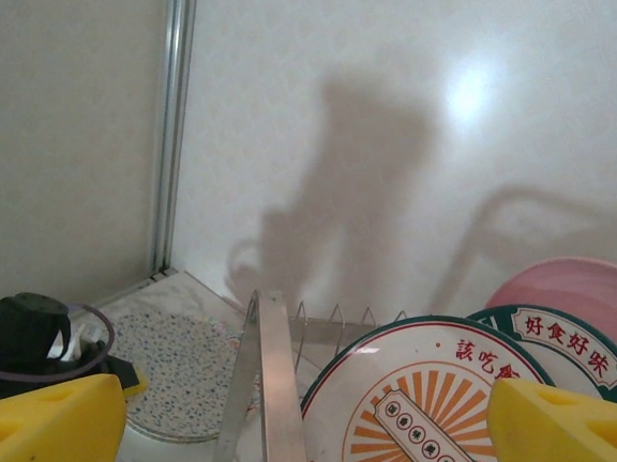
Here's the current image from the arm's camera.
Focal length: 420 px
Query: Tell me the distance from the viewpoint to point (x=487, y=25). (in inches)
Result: 17.9 in.
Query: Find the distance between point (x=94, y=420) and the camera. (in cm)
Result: 8.1 cm.
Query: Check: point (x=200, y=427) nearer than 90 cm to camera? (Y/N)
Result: Y.
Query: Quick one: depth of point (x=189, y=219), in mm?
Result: 873 mm.
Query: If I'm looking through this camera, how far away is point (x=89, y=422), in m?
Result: 0.079 m.
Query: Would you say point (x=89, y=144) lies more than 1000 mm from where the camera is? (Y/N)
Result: N.
